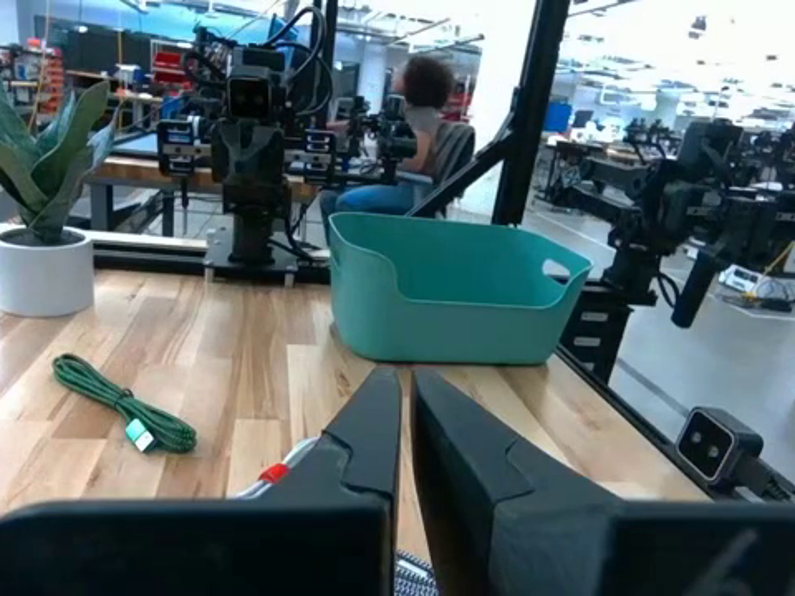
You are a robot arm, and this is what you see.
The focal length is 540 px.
- dist the small potted plant at 38,164 to the teal bin at 487,312: 462mm.
- the teal bin width (real): 257mm.
- distance camera to the teal bin: 549mm.
